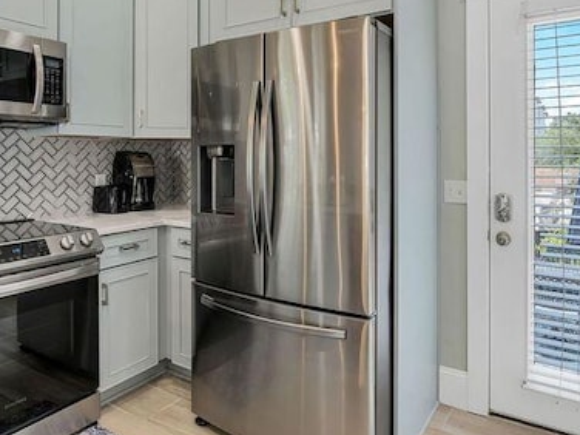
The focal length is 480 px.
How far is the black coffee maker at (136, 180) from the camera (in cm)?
325.6
